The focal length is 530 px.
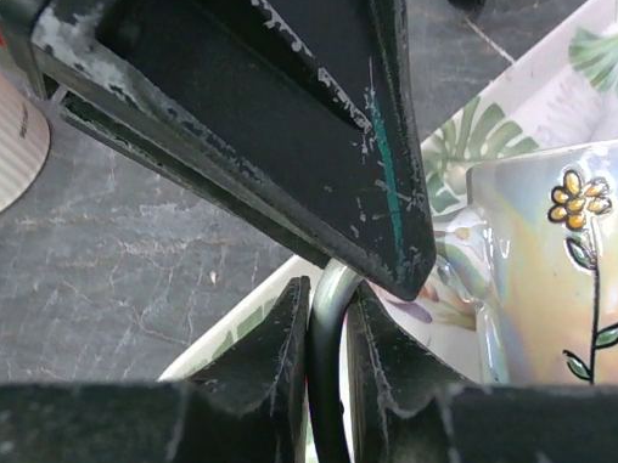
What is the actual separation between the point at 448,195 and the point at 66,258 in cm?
19.0

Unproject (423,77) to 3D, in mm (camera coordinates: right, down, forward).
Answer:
(61, -82, 275)

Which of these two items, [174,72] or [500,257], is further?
[500,257]

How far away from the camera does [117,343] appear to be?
9.50 inches

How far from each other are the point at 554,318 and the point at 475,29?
8.54 inches

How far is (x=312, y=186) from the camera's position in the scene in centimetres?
9.2

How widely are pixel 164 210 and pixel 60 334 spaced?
0.247 ft

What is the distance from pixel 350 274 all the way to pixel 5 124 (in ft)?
0.776

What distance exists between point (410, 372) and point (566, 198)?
5.9 cm

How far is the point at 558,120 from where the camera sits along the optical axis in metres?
0.239

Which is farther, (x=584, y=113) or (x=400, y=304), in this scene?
(x=584, y=113)

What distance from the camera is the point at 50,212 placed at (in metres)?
0.285

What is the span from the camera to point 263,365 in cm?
8.5

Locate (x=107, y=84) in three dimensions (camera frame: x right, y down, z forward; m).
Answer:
(-0.025, -0.019, 0.067)

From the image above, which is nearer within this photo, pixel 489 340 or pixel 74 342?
pixel 489 340

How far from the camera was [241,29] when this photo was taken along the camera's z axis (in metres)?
0.081

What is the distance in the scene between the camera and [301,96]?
0.296 ft

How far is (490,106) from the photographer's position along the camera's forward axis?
0.794 feet

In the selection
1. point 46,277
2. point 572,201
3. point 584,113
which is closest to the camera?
point 572,201

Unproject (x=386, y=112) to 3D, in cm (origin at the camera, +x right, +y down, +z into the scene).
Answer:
(1.5, -2.3, 10.1)

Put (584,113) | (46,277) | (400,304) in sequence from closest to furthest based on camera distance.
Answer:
(400,304)
(584,113)
(46,277)

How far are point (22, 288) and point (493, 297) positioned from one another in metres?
0.235

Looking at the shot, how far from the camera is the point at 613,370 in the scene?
0.359 feet
